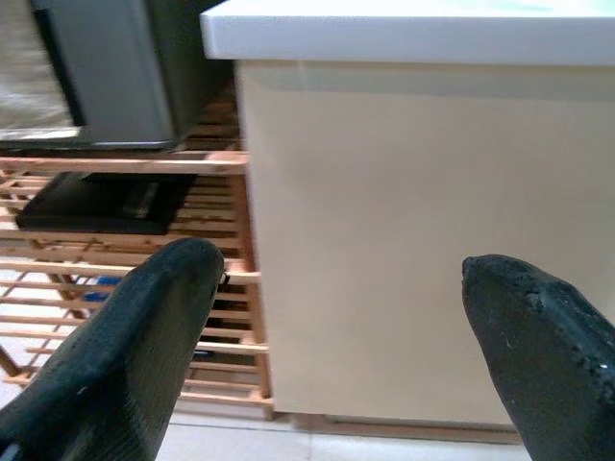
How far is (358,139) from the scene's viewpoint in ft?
1.270

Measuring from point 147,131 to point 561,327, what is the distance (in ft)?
1.539

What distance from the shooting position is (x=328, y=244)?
476mm

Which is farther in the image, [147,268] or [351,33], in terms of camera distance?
[351,33]

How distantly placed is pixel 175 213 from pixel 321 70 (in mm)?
431

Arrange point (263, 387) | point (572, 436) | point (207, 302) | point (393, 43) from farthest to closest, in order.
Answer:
point (263, 387) → point (393, 43) → point (207, 302) → point (572, 436)

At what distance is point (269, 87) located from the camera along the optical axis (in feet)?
1.204

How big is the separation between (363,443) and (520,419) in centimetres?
83.9

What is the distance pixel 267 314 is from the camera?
1.915 ft

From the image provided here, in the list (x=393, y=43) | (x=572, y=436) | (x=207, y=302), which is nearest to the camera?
(x=572, y=436)

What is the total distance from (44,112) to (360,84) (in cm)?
35.8

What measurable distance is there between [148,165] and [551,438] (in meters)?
0.474

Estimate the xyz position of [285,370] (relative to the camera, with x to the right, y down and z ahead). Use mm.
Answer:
(-40, 256, 685)

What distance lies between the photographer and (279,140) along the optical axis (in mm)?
399

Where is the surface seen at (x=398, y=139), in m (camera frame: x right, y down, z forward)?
(0.089, -0.085, 0.382)

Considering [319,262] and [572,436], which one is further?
[319,262]

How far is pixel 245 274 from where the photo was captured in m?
0.567

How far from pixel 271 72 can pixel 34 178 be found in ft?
2.131

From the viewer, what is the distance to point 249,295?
60.1 cm

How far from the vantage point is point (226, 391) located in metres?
0.853

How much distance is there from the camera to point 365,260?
0.486 m

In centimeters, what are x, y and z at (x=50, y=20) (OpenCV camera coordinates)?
(-25.5, -20.3, 38.0)
